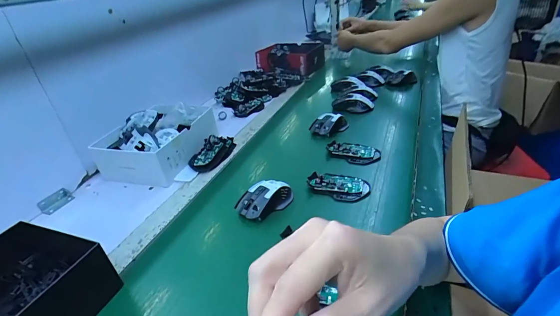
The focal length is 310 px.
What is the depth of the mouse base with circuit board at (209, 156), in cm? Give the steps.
Edges: (225, 137), (198, 172)
Actual size ≈ 10.7 cm
Apparent size = sqrt((225 - 198)^2 + (172 - 137)^2) = 44 px
Distance from the camera = focal length * actual size / apparent size = 310 * 10.7 / 44 = 75.4 cm
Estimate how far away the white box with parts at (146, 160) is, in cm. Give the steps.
Edges: (109, 180), (208, 107)
Actual size ≈ 30.4 cm
Apparent size = sqrt((208 - 109)^2 + (180 - 107)^2) = 123 px
Distance from the camera = focal length * actual size / apparent size = 310 * 30.4 / 123 = 76.6 cm
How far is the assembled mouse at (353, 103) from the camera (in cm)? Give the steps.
Edges: (333, 101), (374, 106)
Actual size ≈ 11.7 cm
Apparent size = sqrt((374 - 333)^2 + (106 - 101)^2) = 41 px
Distance from the camera = focal length * actual size / apparent size = 310 * 11.7 / 41 = 88.5 cm
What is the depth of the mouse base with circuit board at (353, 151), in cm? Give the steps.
Edges: (326, 150), (381, 157)
Actual size ≈ 12.1 cm
Apparent size = sqrt((381 - 326)^2 + (157 - 150)^2) = 55 px
Distance from the camera = focal length * actual size / apparent size = 310 * 12.1 / 55 = 68.2 cm
